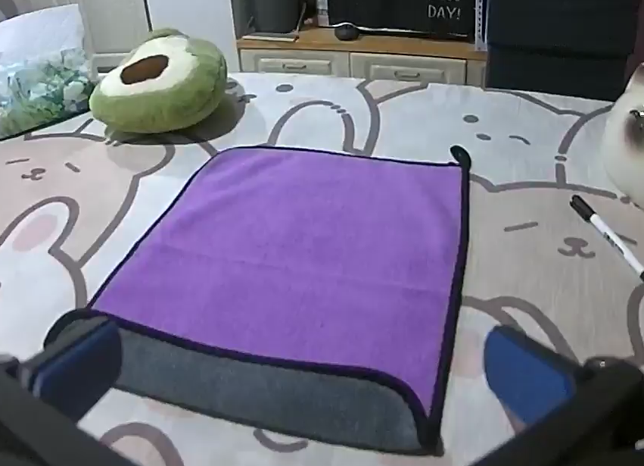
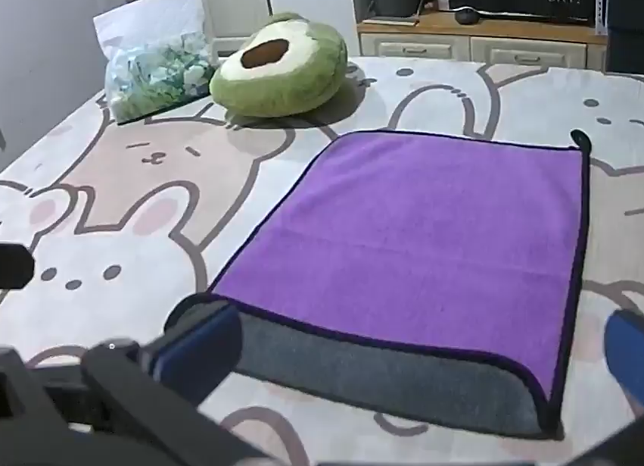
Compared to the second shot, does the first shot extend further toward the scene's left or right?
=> Right
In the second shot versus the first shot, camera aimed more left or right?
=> Left
